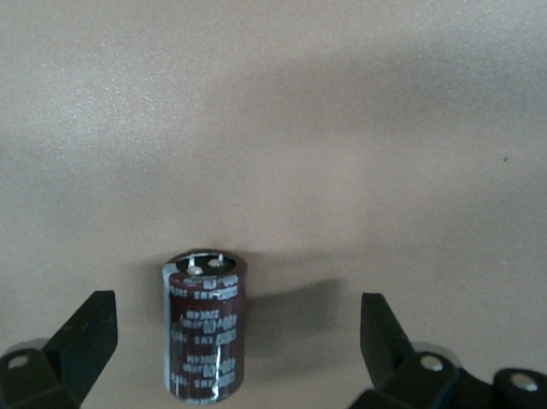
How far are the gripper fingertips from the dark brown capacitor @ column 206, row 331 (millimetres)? around 27 millimetres
